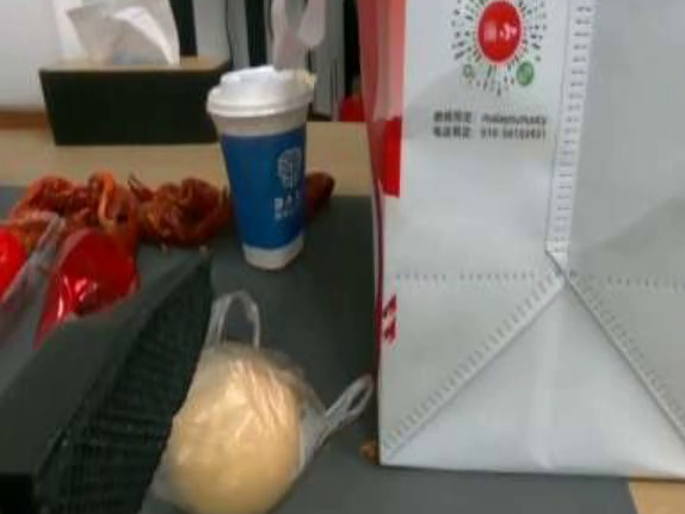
I need to know which of the surface at (471, 36) and the surface at (489, 329) is farther from the camera. the surface at (489, 329)
I want the depth gap: how far behind the surface at (260, 417) is the surface at (227, 101) in millimetres? ~171mm
Tell me how far into the scene the surface at (407, 342) sits, measured from the camera. Answer in millimetres. ~315mm
How far are the surface at (407, 342) and the surface at (227, 101) from each other in millimetres? ~253mm
What's the z-distance of the surface at (662, 416) from the camera in millimetres? ~310mm
In this picture, how far from the camera is the surface at (448, 220) in millimetres? ~292mm
